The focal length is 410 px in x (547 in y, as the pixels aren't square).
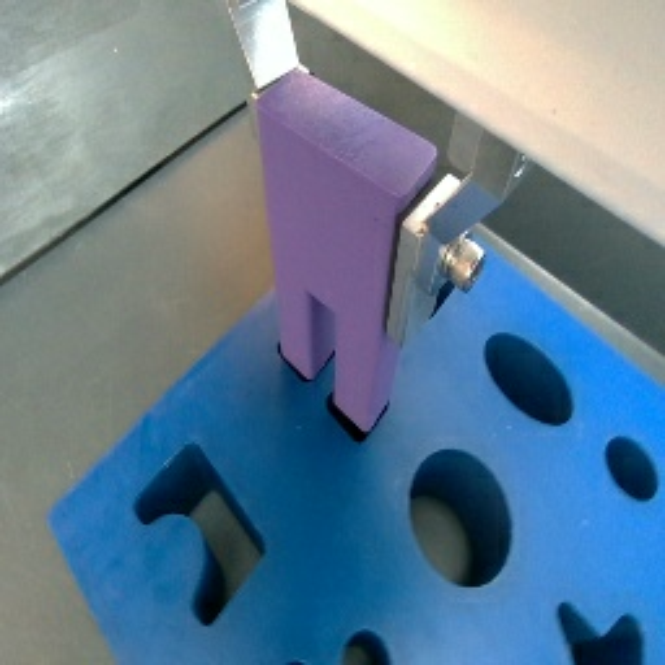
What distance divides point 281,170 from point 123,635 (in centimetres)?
13.5

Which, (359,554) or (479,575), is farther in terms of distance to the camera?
(479,575)

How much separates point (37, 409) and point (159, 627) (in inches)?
5.78

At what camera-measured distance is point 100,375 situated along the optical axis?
245mm

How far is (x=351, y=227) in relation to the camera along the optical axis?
0.391 feet

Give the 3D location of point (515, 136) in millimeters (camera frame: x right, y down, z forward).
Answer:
(33, -26, 71)

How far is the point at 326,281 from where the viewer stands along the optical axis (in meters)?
0.142

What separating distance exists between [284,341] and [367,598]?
3.43 inches

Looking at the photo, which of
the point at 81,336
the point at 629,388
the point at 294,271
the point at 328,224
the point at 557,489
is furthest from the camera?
the point at 81,336

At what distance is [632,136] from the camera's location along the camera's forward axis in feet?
0.198

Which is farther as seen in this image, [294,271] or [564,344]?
[564,344]

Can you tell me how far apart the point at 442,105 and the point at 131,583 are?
30.0 cm

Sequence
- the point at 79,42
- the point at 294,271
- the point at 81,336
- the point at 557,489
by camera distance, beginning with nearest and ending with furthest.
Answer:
the point at 294,271
the point at 557,489
the point at 81,336
the point at 79,42

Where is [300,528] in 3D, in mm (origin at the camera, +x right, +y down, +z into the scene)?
(-10, 59, 163)

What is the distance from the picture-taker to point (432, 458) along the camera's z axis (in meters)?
0.182

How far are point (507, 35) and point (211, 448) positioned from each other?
0.505 feet

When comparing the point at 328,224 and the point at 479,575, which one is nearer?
the point at 328,224

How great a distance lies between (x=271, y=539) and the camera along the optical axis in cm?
16.1

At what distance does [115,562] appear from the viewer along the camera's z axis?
0.155 metres

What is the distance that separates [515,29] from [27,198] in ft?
1.039

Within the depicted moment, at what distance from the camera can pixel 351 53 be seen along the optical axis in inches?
13.35

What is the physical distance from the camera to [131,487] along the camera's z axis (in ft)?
0.550

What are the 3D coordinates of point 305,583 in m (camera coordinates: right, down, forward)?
(-0.007, 0.072, 0.154)
